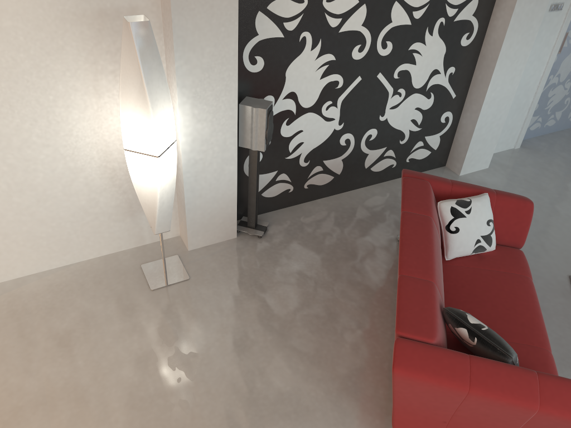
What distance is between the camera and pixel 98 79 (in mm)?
2942

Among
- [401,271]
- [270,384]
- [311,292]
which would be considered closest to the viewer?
[401,271]

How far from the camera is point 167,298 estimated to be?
11.1 ft

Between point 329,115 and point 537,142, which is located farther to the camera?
point 537,142

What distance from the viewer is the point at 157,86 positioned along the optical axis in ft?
8.80

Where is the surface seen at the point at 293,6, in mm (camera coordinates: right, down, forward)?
(53, -1371, 3264)

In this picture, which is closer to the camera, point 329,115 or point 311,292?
point 311,292

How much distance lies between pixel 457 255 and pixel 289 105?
161 cm

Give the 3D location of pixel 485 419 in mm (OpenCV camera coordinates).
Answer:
(944, 973, 2334)

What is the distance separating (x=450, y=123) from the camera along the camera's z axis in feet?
15.5

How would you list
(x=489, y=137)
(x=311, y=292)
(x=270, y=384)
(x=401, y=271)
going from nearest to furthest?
(x=401, y=271) → (x=270, y=384) → (x=311, y=292) → (x=489, y=137)

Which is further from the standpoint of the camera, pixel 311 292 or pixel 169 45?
pixel 311 292

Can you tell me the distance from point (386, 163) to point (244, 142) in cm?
165

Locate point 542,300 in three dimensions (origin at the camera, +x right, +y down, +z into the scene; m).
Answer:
(1.87, 0.63, 3.60)

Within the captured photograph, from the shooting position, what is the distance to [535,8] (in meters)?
4.07

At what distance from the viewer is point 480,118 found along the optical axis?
14.9ft

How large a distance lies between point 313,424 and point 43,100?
7.85ft

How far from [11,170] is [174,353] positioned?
149cm

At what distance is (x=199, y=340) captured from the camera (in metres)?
3.12

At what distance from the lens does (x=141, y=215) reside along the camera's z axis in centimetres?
363

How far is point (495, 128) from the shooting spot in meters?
4.75

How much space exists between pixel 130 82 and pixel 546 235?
3.56m

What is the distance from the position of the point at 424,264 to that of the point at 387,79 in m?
1.89
